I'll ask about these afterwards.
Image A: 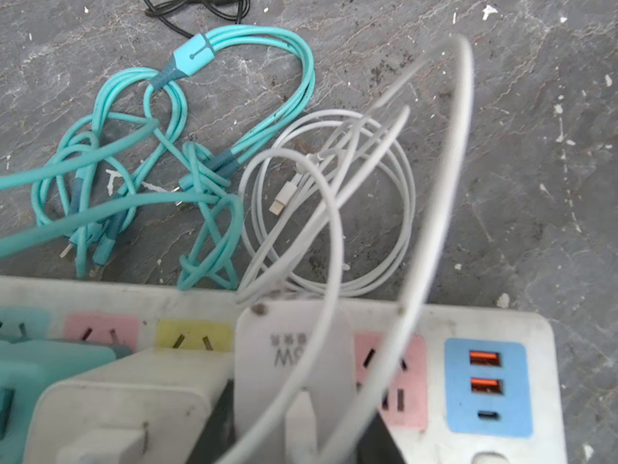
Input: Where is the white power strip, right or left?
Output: right
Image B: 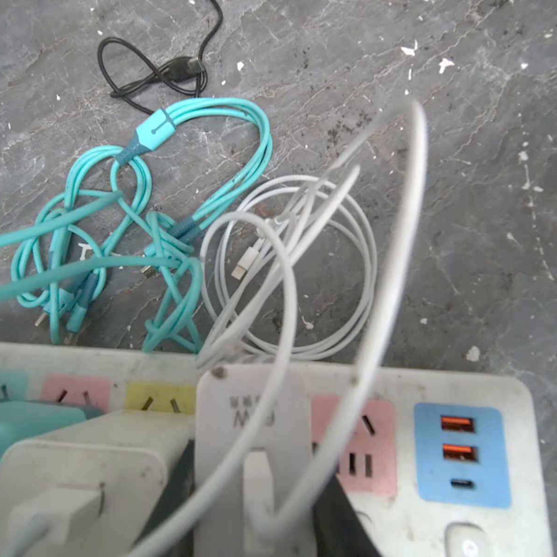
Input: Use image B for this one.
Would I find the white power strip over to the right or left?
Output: right
